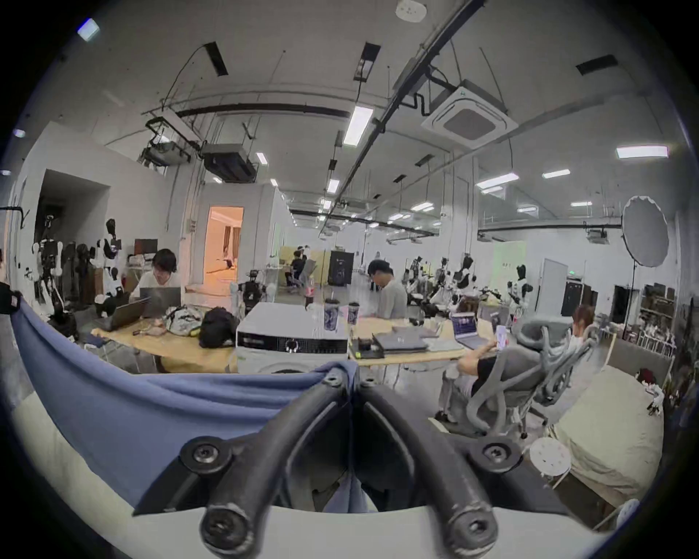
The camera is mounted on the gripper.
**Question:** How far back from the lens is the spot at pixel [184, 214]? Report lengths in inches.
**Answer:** Maybe 165.6in.

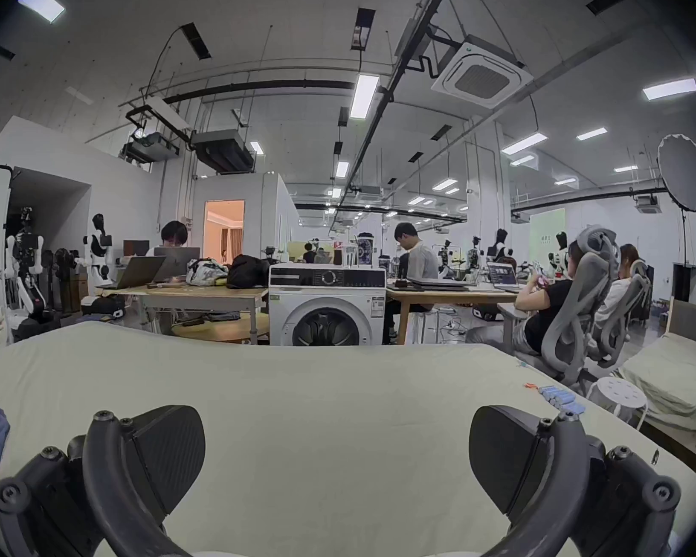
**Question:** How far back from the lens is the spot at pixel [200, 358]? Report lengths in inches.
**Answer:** Maybe 26.4in.

